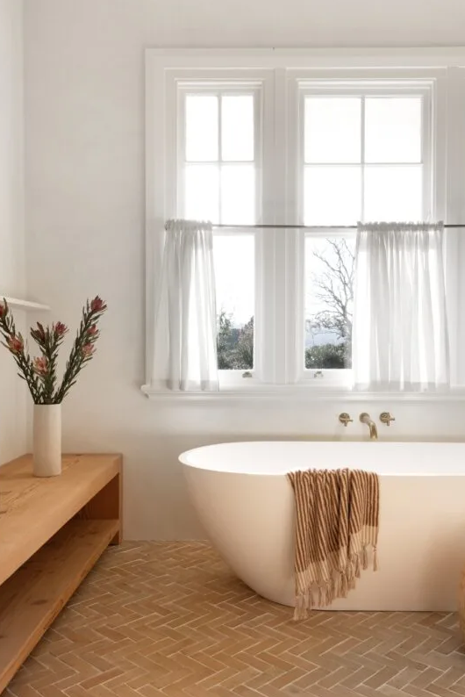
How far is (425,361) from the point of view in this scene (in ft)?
10.9

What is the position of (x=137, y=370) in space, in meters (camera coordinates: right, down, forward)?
(-0.53, 0.12, 3.55)

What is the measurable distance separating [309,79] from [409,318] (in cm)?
144

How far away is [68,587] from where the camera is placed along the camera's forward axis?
2.59 metres

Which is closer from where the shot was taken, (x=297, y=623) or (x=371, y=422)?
(x=297, y=623)

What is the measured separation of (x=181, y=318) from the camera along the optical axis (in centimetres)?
336

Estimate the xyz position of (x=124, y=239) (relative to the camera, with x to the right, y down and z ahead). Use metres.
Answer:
(-0.61, -0.61, 3.54)

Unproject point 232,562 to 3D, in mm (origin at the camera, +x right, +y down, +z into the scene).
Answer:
(2, 918, 2702)

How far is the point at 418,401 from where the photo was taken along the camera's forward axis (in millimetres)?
3454

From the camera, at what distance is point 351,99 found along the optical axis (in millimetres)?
3580

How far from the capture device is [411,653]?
7.58 feet

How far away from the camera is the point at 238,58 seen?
347cm

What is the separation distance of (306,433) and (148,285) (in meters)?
1.21

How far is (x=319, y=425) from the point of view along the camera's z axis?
351cm

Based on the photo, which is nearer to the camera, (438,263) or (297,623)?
(297,623)

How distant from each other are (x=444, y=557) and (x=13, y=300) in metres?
2.21

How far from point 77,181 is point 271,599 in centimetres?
242

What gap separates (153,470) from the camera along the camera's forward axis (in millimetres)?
3564

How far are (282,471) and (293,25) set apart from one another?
244 cm

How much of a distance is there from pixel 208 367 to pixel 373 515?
1261 millimetres
